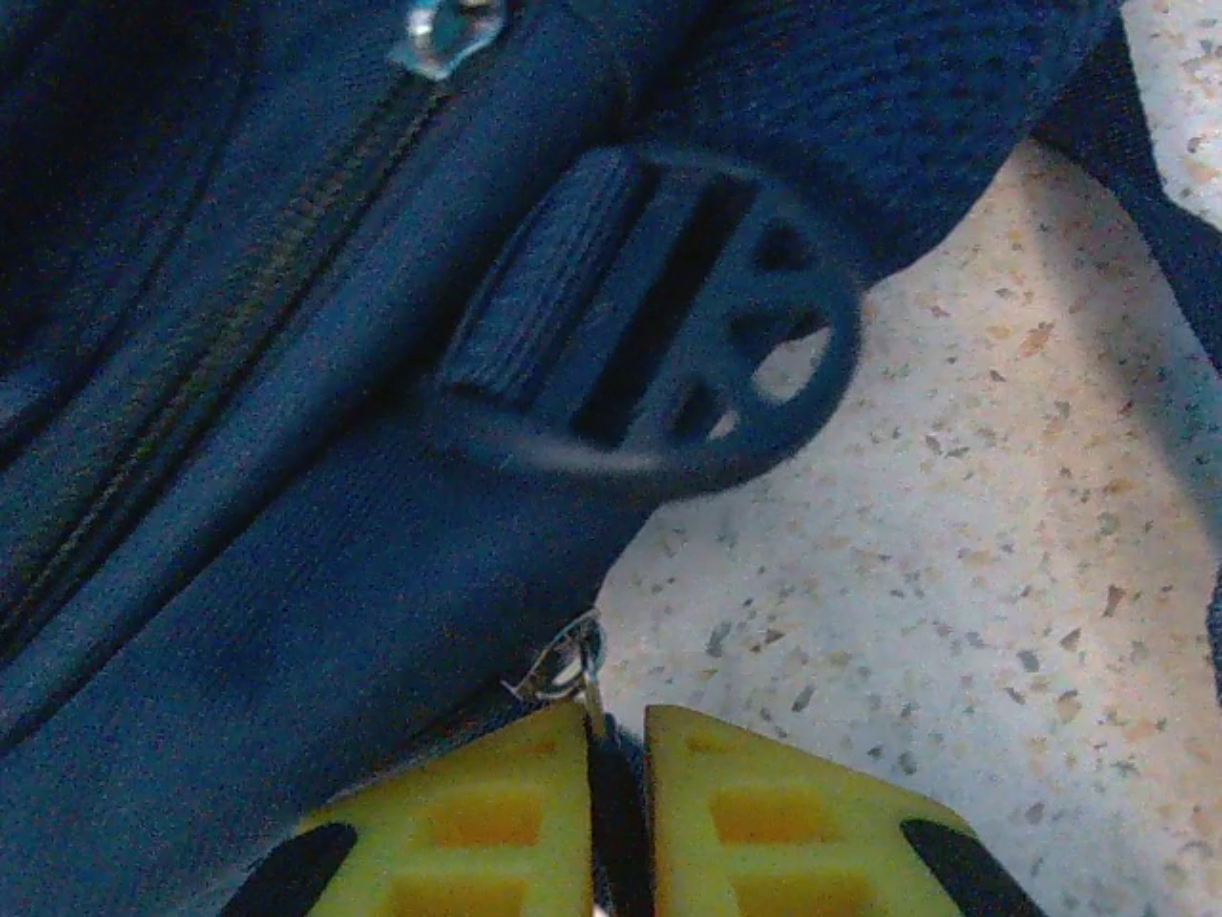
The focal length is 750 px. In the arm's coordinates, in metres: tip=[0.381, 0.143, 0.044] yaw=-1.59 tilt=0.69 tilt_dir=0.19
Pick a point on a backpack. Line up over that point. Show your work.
Backpack: at (392, 297)
Going straight down, the gripper lands at: (655, 715)
Gap right in the picture ≈ -0.013 m
Gap up in the picture ≈ 0.042 m
Picture right, in the arm's axes = (cos(yaw), sin(yaw)) = (cos(-1.59), sin(-1.59)) = (-0.019, -1.000)
Picture up, in the arm's axes = (-sin(yaw), cos(yaw)) = (1.000, -0.019)
Move = gap right · picture right + gap up · picture up = -0.013 · (-0.019, -1.000) + 0.042 · (1.000, -0.019) = (0.042, 0.012) m
Goal = tip + move = (0.381, 0.143) + (0.042, 0.012) = (0.423, 0.155) m
Length of the move = √(0.042² + 0.012²) = 0.044 m
Lined up already (within 0.02 m)? 0.044 ≥ 0.02, so no
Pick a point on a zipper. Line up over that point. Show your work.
Zipper: at (316, 243)
Going straight down, the gripper lands at: (655, 715)
Gap right in the picture ≈ -0.020 m
Gap up in the picture ≈ 0.047 m
Picture right, in the arm's axes = (cos(yaw), sin(yaw)) = (cos(-1.59), sin(-1.59)) = (-0.019, -1.000)
Picture up, in the arm's axes = (-sin(yaw), cos(yaw)) = (1.000, -0.019)
Move = gap right · picture right + gap up · picture up = -0.020 · (-0.019, -1.000) + 0.047 · (1.000, -0.019) = (0.047, 0.019) m
Goal = tip + move = (0.381, 0.143) + (0.047, 0.019) = (0.428, 0.162) m
Length of the move = √(0.047² + 0.019²) = 0.051 m
Lined up already (within 0.02 m)? 0.051 ≥ 0.02, so no
